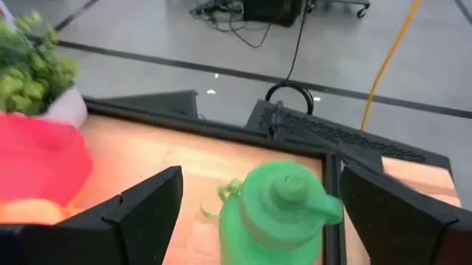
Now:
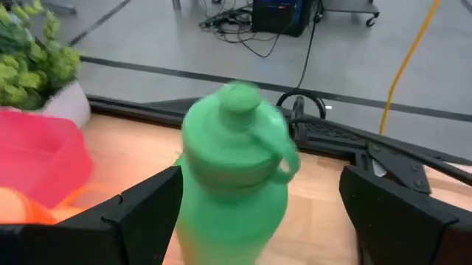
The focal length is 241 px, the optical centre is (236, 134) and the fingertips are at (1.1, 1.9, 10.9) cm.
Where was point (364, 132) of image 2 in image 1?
[344, 127]
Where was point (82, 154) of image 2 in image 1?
[84, 156]
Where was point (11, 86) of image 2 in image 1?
[17, 95]
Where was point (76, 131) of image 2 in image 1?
[78, 135]
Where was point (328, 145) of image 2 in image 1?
[303, 146]
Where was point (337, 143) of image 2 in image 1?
[311, 145]
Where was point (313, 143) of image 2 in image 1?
[290, 144]
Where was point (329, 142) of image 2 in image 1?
[304, 144]
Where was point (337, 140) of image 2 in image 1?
[311, 143]
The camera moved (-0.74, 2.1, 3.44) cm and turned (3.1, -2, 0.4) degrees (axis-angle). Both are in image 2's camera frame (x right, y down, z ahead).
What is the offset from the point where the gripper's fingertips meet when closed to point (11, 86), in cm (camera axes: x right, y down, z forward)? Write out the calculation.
In image 1: (17, 95)
Lens distortion: small
Without the rotation = (17, 95) rotated by (-3.1, 2, -0.4) degrees = (33, 111)
Parallax in y = 111 − 86 = 25 px
Pixels from centre = 111 − 134 = -23 px
Depth = (focal length × move down − pixels from centre × move ahead) ÷ parallax = (241 × 2.1 − (-23) × 3.44) ÷ 25 = (506.1 − (-79.12)) ÷ 25 = 585.22 ÷ 25 = 23.4 cm
Right of the camera ≈ -22.2 cm
Down from the camera ≈ -4.7 cm
From the fingertips = (right, down, depth) − fingertips = (-22.2, -4.7, 23.4) − (1.1, 1.9, 10.9) = (-23.3, -6.6, 12.5) cm
Would closing now pinch that exact spot? no
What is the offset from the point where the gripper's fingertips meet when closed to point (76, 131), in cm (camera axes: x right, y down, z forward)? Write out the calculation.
In image 1: (78, 135)
Lens distortion: small
Without the rotation = (78, 135) rotated by (-3.1, 2, -0.4) degrees = (90, 149)
Parallax in y = 149 − 131 = 18 px
Pixels from centre = 149 − 134 = 15 px
Depth = (focal length × move down − pixels from centre × move ahead) ÷ parallax = (241 × 2.1 − 15 × 3.44) ÷ 18 = (506.1 − 51.6) ÷ 18 = 454.5 ÷ 18 = 25.2 cm
Right of the camera ≈ -17.0 cm
Down from the camera ≈ -0.3 cm
From the fingertips = (right, down, depth) − fingertips = (-17.0, -0.3, 25.2) − (1.1, 1.9, 10.9) = (-18.1, -2.2, 14.3) cm
Would closing now pinch that exact spot? no
